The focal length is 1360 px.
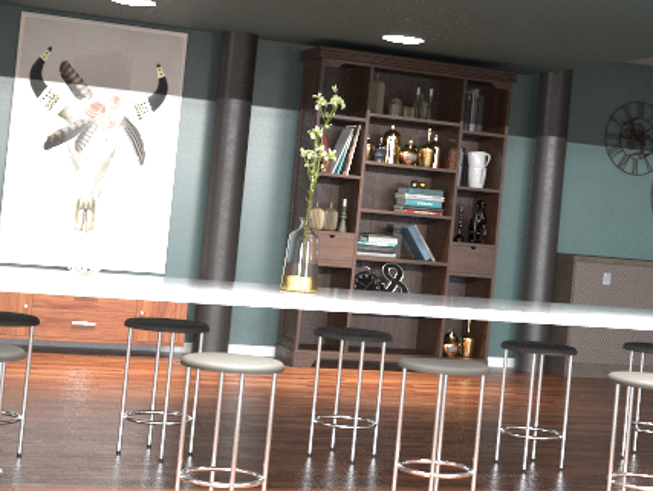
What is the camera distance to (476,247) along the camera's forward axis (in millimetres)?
8727

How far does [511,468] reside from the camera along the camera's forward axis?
5.62m

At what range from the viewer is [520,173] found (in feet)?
30.6

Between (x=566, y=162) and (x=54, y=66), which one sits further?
(x=566, y=162)

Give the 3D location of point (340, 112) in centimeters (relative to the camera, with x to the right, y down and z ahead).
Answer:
(9, -87, 887)

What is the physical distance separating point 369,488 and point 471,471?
47 cm

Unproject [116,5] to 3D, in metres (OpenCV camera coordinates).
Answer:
(-1.19, -1.37, 7.82)

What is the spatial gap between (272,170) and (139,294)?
4431 mm

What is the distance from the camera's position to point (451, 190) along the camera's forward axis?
8.71m

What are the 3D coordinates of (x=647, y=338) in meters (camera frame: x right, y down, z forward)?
(2.21, 0.65, 9.24)

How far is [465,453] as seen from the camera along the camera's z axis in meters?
5.89

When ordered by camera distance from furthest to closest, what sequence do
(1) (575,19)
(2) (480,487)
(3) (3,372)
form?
(1) (575,19) > (2) (480,487) > (3) (3,372)

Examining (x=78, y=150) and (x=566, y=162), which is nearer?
(x=78, y=150)

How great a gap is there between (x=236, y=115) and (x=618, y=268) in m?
2.80

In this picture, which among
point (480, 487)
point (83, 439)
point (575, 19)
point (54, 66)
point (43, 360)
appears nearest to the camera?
point (480, 487)

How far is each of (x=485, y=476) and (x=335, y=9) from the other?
9.12 feet

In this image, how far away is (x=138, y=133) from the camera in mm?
8558

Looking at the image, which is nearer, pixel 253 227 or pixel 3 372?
pixel 3 372

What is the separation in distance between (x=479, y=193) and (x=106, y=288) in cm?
498

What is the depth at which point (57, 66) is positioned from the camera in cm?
839

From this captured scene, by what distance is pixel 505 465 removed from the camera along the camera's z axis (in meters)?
5.67

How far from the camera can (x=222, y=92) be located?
27.9ft

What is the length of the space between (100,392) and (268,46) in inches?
114
